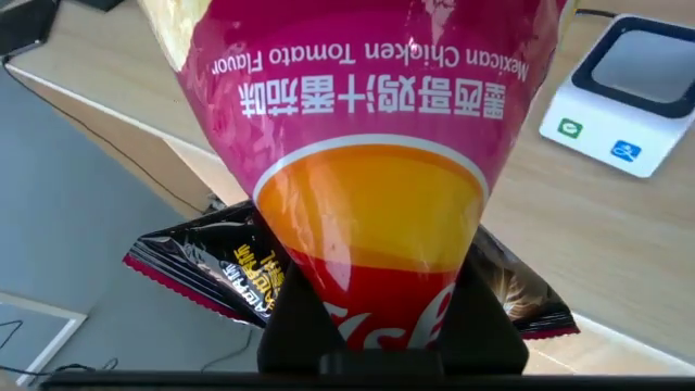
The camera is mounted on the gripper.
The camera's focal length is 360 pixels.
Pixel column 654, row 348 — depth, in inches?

I'd estimate 9.6in.

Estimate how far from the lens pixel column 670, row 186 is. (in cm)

Roughly 29.8cm from the viewpoint.

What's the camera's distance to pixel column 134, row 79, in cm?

About 59.1cm from the camera.

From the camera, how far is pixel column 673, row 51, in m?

Close to 0.289m.

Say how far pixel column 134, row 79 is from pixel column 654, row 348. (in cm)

Roughly 73.4cm.

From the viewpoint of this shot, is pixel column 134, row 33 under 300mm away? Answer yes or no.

no

